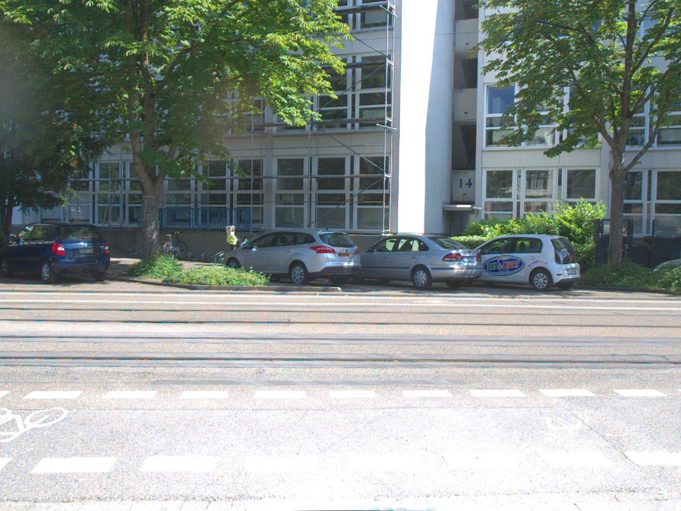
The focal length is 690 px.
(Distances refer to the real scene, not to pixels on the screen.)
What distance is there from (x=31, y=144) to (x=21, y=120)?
0.77 metres

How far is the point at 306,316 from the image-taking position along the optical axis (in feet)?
39.1

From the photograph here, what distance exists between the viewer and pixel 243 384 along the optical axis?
6931 mm

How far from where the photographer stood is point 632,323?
1164 cm

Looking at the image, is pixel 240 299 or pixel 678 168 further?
pixel 678 168

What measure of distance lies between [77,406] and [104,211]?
86.1ft

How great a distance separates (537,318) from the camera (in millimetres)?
12042

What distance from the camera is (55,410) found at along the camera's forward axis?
19.7ft

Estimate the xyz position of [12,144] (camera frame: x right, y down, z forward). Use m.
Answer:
(-9.52, -3.08, 20.00)

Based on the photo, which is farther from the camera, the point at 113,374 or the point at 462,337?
the point at 462,337

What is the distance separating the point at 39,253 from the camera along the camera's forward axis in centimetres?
1763

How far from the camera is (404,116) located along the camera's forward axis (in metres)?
26.4

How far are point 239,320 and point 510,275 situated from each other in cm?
993

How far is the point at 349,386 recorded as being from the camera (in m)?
6.81

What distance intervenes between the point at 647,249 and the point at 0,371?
2261 centimetres

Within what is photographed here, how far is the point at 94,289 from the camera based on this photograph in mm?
16317

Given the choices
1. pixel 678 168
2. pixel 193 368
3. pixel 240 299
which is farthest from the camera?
pixel 678 168

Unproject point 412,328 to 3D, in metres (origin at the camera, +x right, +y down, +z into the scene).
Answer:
(1.10, 1.07, 10.55)

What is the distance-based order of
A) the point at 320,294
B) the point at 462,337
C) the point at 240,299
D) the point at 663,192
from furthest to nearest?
the point at 663,192
the point at 320,294
the point at 240,299
the point at 462,337

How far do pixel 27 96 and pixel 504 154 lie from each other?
2058 centimetres

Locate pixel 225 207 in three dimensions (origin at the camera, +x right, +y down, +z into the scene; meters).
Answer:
(-4.88, -1.96, 29.31)

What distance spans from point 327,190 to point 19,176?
14.9 meters

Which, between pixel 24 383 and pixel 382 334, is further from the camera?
pixel 382 334
